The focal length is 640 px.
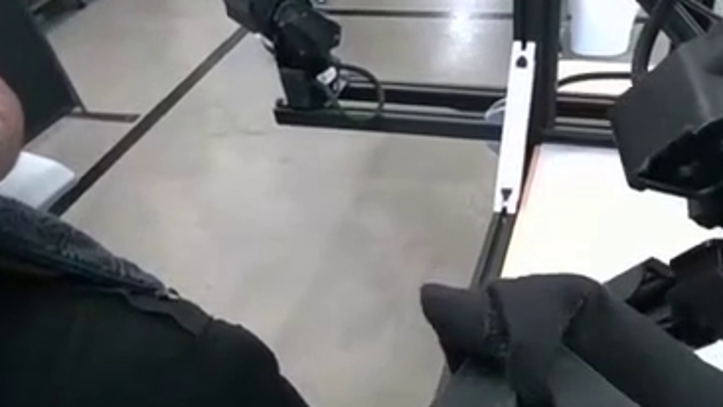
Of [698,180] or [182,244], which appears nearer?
[698,180]

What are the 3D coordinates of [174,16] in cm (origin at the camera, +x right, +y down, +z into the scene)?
(-86.0, -87.0, 323.2)

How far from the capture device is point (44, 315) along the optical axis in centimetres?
71.8

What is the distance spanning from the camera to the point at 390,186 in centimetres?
193.0

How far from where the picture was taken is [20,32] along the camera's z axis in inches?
89.44

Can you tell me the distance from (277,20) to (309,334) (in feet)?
3.32

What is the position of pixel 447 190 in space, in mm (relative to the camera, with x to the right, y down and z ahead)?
(255, -36, 1873)

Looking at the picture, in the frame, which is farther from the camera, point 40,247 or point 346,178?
point 346,178

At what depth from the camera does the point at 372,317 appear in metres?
1.53

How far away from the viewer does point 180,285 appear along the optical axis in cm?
172.3

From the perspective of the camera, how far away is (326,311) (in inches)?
61.57

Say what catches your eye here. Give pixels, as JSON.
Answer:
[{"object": "garment", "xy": [506, 317]}]

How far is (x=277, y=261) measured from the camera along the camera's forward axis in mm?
1739

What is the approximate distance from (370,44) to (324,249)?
4.225 ft

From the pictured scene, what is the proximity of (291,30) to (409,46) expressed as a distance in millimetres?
2137

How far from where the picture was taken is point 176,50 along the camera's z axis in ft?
9.56

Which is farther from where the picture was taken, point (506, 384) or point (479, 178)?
point (479, 178)

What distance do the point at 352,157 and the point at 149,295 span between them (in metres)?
1.34
